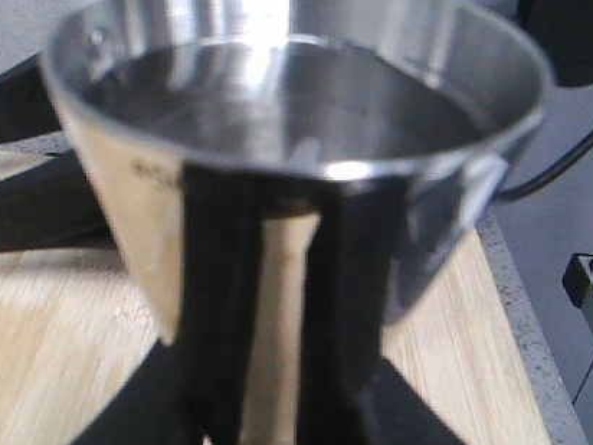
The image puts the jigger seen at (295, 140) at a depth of 0.102 metres.
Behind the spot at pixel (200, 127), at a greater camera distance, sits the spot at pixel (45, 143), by 0.258 metres.
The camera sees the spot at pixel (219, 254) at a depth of 0.062 metres.
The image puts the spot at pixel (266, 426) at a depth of 0.082 metres.
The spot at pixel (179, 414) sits 0.081 metres from the camera.
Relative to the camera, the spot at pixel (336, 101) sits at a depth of 0.101 metres.
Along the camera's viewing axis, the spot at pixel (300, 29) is 0.101 metres out.
